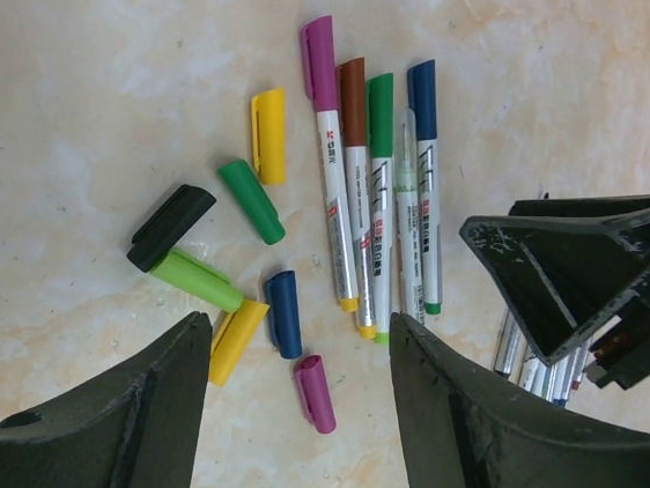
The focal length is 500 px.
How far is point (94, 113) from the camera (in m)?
0.187
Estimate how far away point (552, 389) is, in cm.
37.4
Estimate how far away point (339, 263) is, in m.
0.250
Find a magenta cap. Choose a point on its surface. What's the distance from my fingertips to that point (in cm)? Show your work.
Where the fingertips would meet: at (298, 325), depth ≈ 14.9 cm
Magenta cap: at (316, 393), depth ≈ 25.0 cm
Ahead = object depth - fingertip depth = 25.0 - 14.9 = 10.1 cm
Right of the fingertips ≈ 0.9 cm
Down from the fingertips ≈ 4.7 cm
Distance = √(ahead² + right² + down²) = √(10.1² + 0.9² + 4.7²) = 11.2 cm
